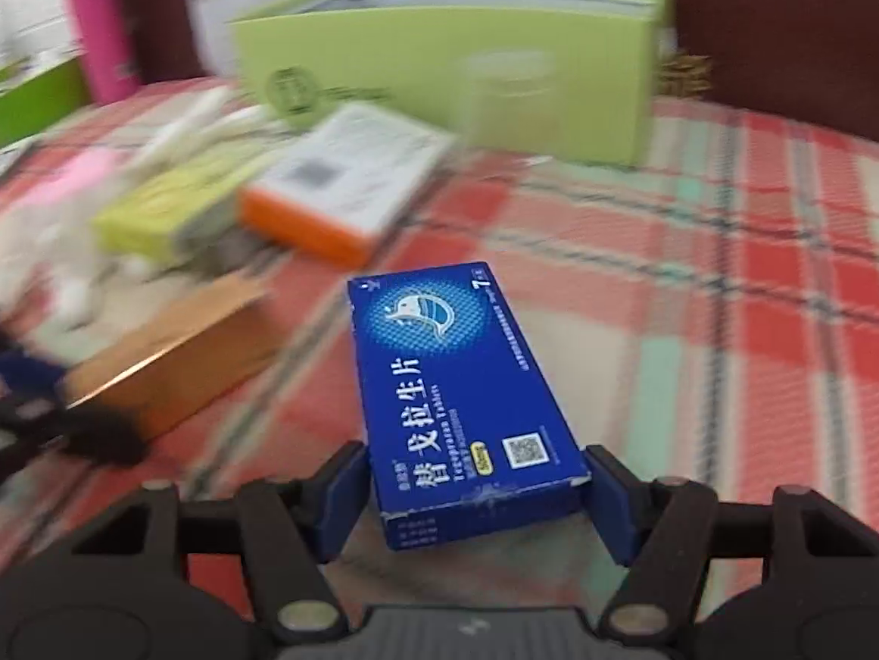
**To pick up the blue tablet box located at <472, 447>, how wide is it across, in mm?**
46 mm

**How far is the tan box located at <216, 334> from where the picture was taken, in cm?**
18.6 cm

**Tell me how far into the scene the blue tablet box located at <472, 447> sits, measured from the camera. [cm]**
12.7 cm

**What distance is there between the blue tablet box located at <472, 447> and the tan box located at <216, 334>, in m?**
0.111 m

